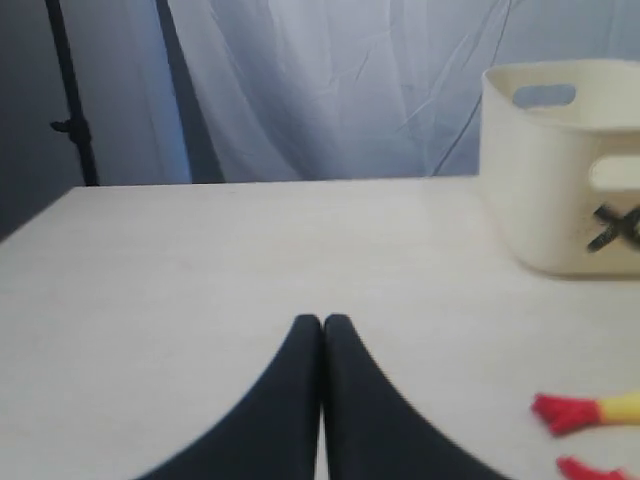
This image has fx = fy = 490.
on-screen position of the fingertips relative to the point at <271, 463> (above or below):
Above
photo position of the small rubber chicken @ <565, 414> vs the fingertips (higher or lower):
Lower
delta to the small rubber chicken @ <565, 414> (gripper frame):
Right: 161 mm, down: 166 mm, forward: 161 mm
